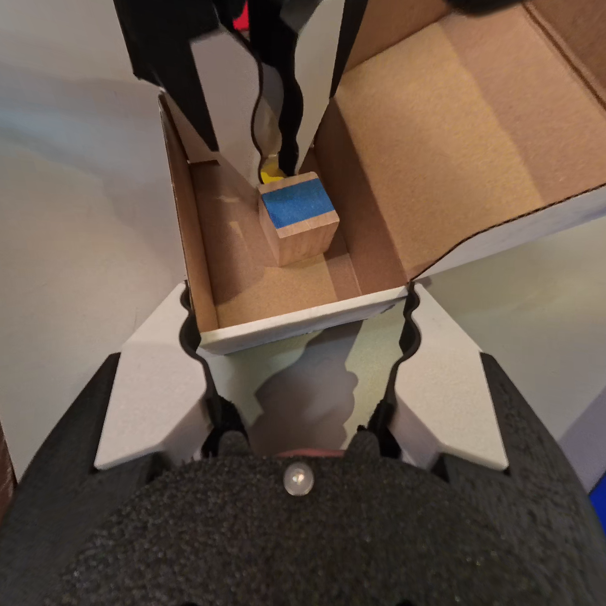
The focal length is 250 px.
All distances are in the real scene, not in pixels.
[INFO] d(the spot at pixel <129, 344>, the spot at pixel <168, 45>): 9.8cm.
[INFO] real distance the spot at pixel <245, 276> to the spot at pixel <352, 80>: 14.3cm.
[INFO] camera depth of the spot at pixel <245, 276>: 17.7cm.
[INFO] sensor-to-spot at pixel <21, 389> distance: 14.3cm.
[INFO] depth to the spot at pixel <352, 80>: 16.1cm.
[INFO] the spot at pixel <278, 399> distance from lens: 15.7cm.
[INFO] Distance (the spot at pixel <278, 399>, the spot at pixel <222, 60>): 16.2cm.
